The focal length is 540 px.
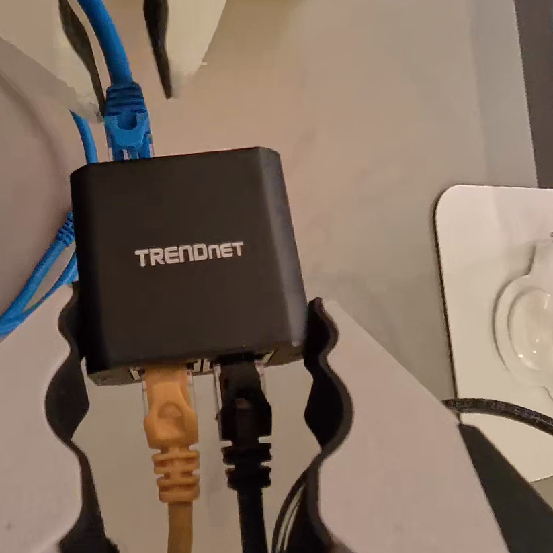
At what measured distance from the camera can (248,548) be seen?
114 millimetres

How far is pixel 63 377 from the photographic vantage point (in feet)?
0.308

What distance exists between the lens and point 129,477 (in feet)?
0.877

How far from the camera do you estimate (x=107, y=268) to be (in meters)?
0.119
